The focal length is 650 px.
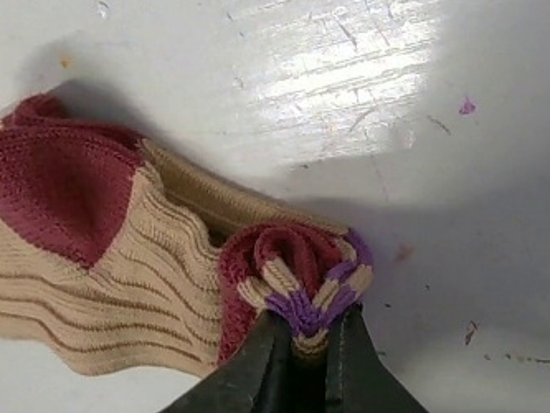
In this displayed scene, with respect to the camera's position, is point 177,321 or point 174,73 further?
point 177,321

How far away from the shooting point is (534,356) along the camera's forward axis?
0.149 metres

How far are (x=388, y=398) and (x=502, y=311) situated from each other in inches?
2.74

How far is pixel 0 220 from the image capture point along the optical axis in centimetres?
19.5

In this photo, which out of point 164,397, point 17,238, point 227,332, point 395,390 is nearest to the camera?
point 395,390

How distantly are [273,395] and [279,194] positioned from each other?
70 millimetres

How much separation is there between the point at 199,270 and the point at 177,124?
0.036 metres

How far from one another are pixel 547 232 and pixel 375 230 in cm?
3.9

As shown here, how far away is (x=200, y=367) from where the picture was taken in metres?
0.190

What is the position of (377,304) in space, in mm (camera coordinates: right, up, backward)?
(26, -25, -163)

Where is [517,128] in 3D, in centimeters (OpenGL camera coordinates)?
(4.5, 1.5, -11.8)

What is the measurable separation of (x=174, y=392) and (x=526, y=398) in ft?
0.427

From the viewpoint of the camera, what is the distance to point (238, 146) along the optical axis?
6.04 inches

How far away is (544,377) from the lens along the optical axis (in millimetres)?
152

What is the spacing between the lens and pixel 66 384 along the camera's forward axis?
274mm

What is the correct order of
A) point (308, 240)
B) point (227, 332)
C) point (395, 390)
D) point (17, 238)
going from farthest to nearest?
point (17, 238) → point (227, 332) → point (308, 240) → point (395, 390)

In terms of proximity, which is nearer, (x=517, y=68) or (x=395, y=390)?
(x=395, y=390)

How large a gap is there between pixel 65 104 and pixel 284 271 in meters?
0.074

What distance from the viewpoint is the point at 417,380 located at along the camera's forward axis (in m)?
0.174

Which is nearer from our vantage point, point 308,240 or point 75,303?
point 308,240

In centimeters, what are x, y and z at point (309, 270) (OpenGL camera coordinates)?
(0.8, -1.4, -14.2)

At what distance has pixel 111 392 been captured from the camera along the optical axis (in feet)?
0.854

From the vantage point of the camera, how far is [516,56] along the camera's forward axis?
0.111m
